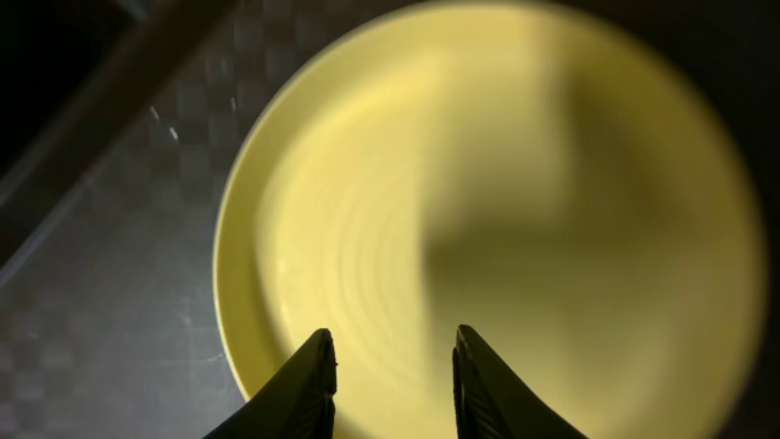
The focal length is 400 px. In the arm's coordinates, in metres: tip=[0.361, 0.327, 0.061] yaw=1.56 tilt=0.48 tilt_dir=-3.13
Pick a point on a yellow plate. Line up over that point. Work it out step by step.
Yellow plate: at (489, 182)
Spot straight below the gripper: (388, 313)
Gap right in the image ≈ 0.039 m
Gap up in the image ≈ 0.052 m
Image right, in the arm's axes = (cos(yaw), sin(yaw)) = (cos(1.56), sin(1.56)) = (0.011, 1.000)
Image up, in the arm's axes = (-sin(yaw), cos(yaw)) = (-1.000, 0.011)
Move = gap right × image right + gap up × image up = 0.039 × (0.011, 1.000) + 0.052 × (-1.000, 0.011) = (-0.052, 0.040) m
Goal = tip + move = (0.361, 0.327) + (-0.052, 0.040) = (0.309, 0.367) m
Distance to move = √((-0.052)² + 0.040²) = 0.066 m
Lined up before moving (within 0.02 m)? 0.066 ≥ 0.02, so no
